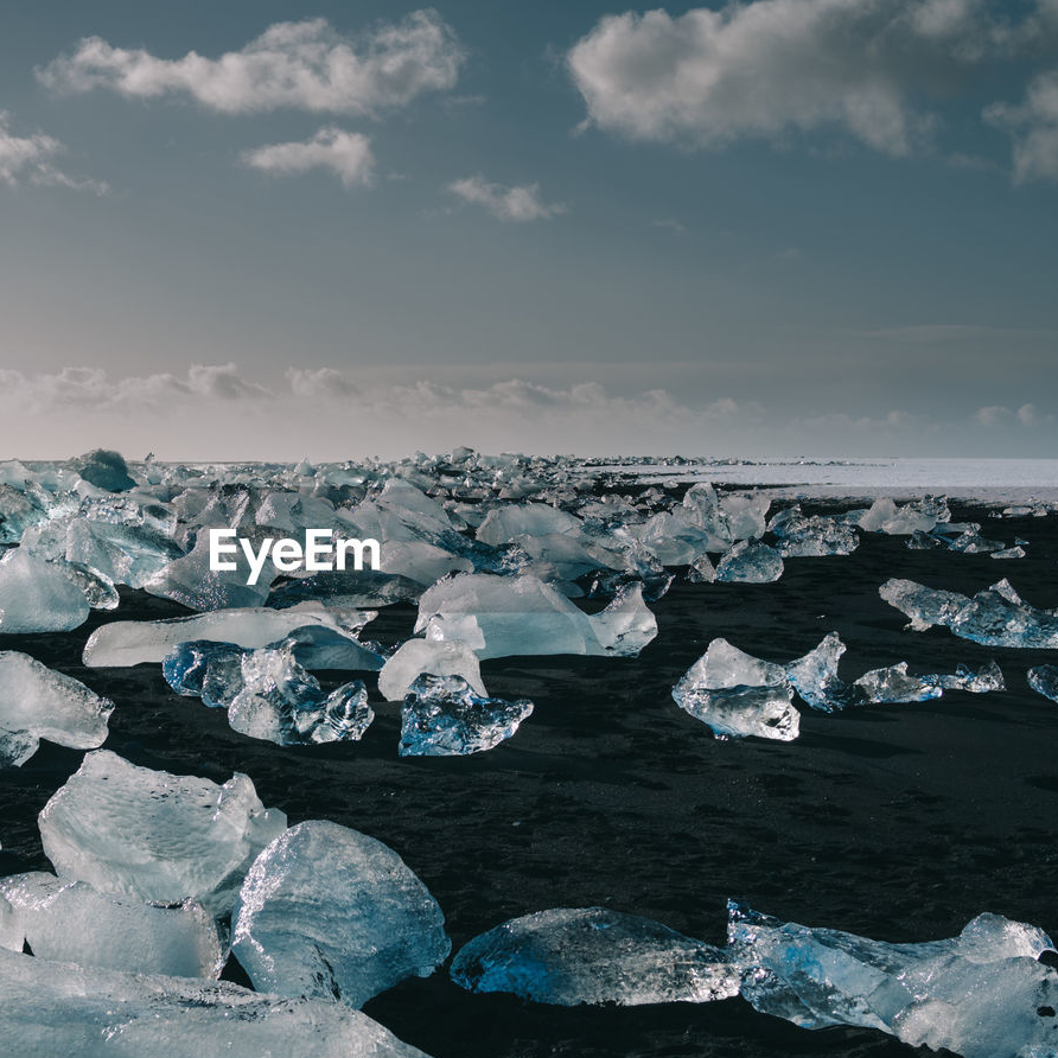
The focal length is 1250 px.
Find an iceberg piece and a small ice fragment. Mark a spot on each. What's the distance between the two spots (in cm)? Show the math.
Iceberg piece: pixel (921, 989), depth ~ 215.1 cm
Small ice fragment: pixel (592, 961), depth ~ 216.6 cm
Difference in the image plane ~ 56.5 cm
Depth difference = 216.6 - 215.1 = 1.5 cm
Straight-line distance = sqrt(difference in the image plane**2 + depth difference**2) = sqrt(56.5**2 + 1.5**2) = 56.5 cm
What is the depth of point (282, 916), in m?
2.318
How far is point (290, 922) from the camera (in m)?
2.307
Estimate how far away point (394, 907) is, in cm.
231.0
